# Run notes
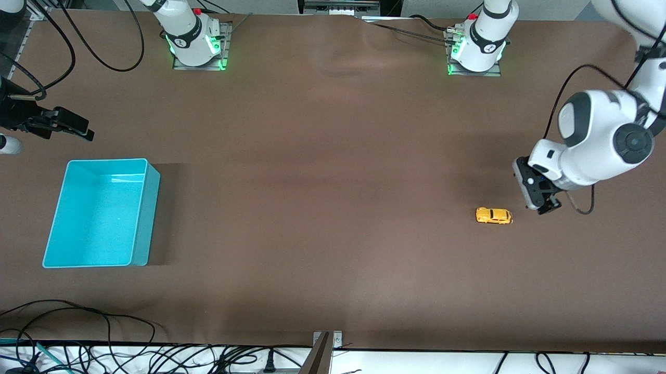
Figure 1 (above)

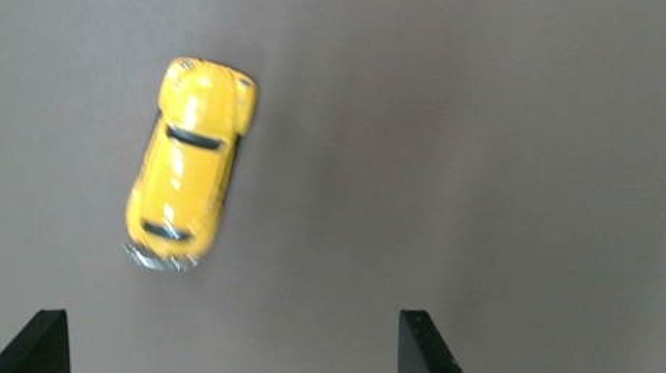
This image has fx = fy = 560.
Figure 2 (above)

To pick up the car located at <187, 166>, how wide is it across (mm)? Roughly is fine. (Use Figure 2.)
approximately 44 millimeters
